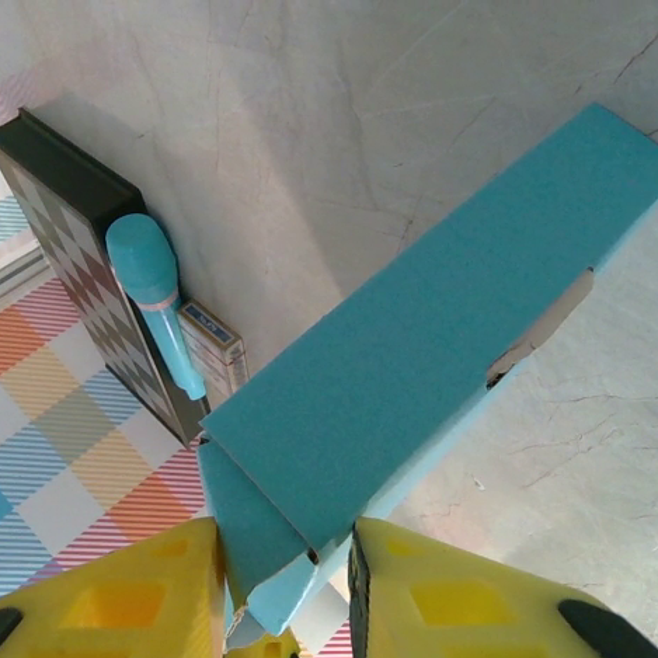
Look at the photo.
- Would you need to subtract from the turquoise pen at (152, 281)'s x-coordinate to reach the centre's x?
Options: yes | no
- no
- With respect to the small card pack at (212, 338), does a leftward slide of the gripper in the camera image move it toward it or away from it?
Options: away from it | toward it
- toward it
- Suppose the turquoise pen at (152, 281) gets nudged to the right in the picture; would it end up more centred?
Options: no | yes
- yes
